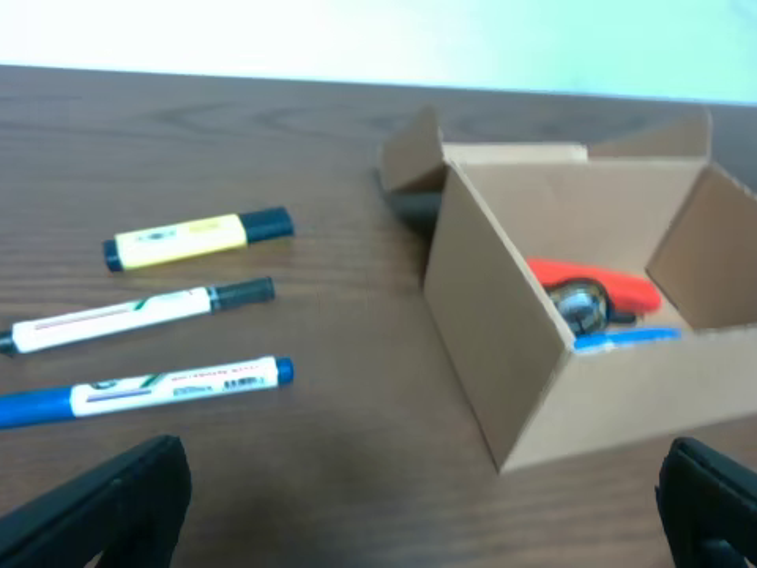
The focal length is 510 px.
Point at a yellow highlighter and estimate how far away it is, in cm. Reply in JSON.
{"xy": [144, 246], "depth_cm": 31.3}
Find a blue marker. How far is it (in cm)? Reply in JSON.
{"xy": [67, 403], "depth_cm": 23.2}
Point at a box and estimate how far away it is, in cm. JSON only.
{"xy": [628, 205], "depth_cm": 34.6}
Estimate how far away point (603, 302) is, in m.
0.311
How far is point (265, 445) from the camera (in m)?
0.247
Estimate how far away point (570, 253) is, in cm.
36.3
